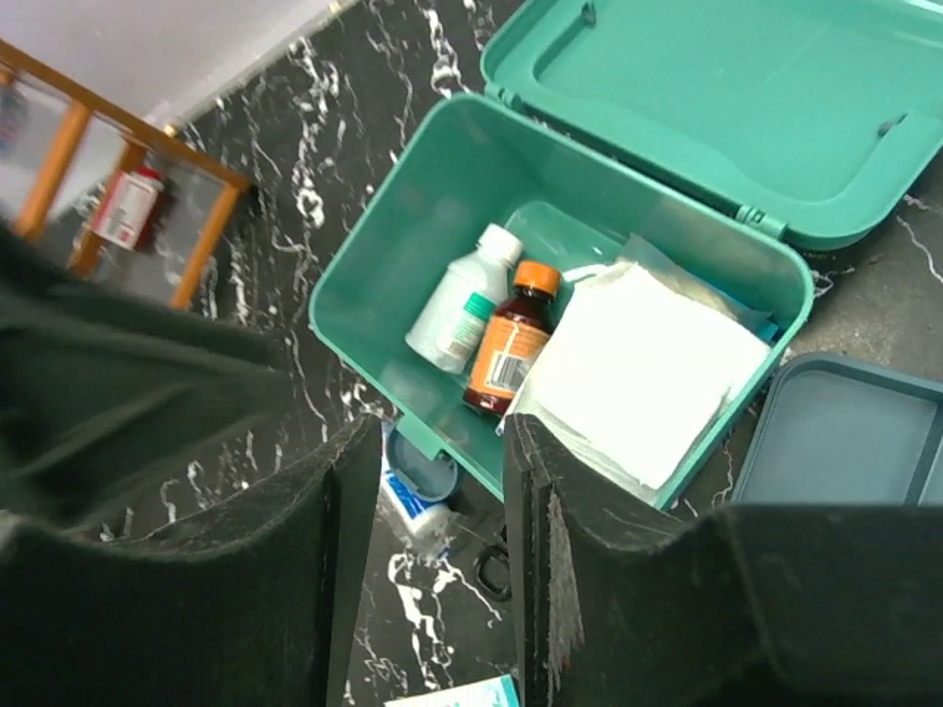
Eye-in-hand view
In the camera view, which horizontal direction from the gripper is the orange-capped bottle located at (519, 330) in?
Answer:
right
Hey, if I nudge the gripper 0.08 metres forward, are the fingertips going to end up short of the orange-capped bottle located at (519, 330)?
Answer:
yes
